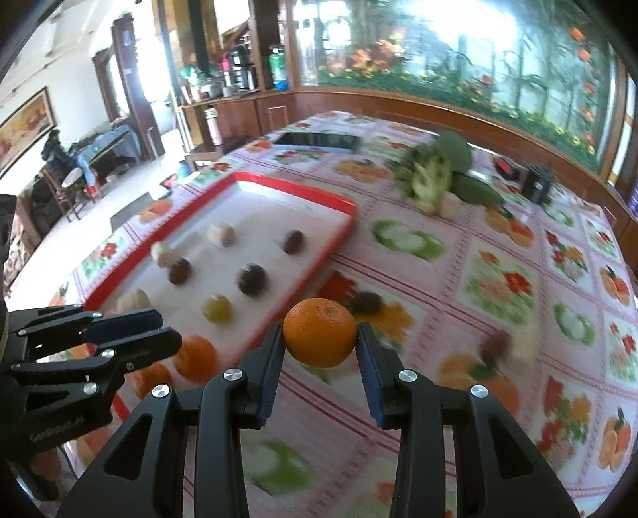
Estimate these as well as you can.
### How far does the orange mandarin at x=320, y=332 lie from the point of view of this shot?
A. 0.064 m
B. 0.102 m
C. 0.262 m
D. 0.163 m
B

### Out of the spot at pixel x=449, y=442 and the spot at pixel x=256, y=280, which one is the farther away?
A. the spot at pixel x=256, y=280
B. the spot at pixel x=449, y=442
A

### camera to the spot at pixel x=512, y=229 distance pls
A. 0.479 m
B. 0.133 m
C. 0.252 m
C

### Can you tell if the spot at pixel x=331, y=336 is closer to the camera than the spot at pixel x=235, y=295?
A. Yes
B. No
A

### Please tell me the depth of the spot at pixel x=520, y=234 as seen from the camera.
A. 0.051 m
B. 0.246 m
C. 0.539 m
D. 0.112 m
B

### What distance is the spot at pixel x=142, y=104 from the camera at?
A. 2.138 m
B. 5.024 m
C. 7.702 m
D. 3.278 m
A

